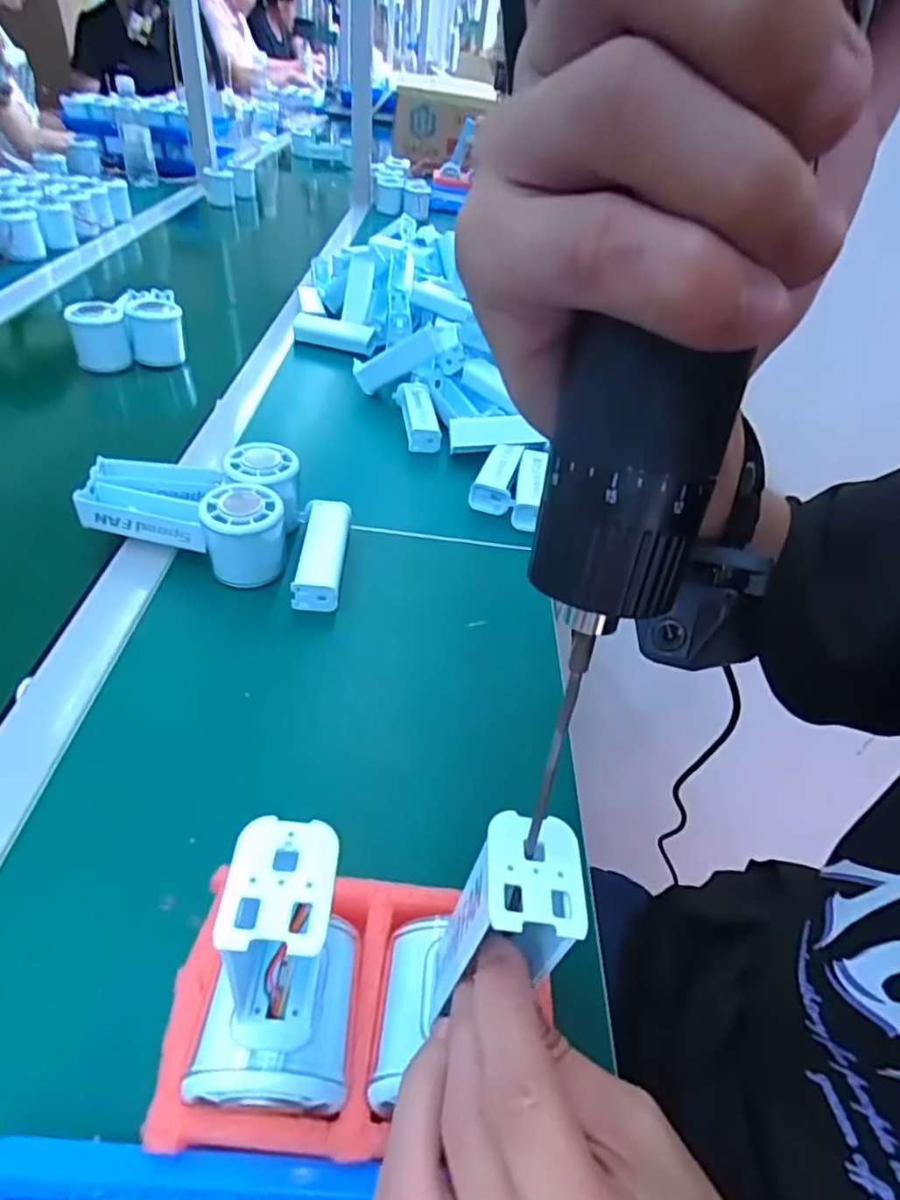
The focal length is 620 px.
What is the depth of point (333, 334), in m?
0.793
